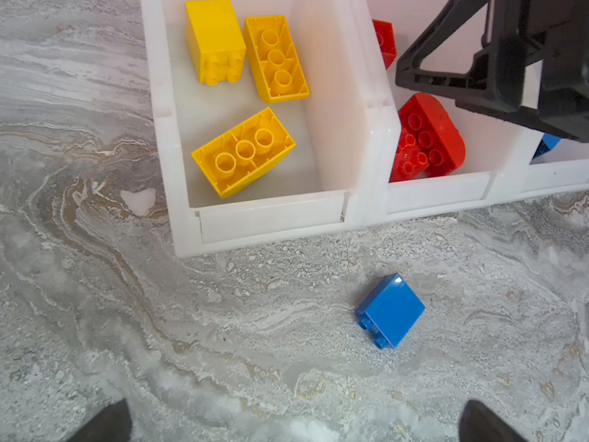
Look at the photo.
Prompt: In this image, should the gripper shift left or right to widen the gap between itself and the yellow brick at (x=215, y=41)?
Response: right

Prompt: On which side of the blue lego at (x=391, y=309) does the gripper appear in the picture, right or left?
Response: left

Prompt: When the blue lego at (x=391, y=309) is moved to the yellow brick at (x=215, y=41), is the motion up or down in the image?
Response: up

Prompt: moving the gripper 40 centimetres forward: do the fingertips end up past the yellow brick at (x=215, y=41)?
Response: yep

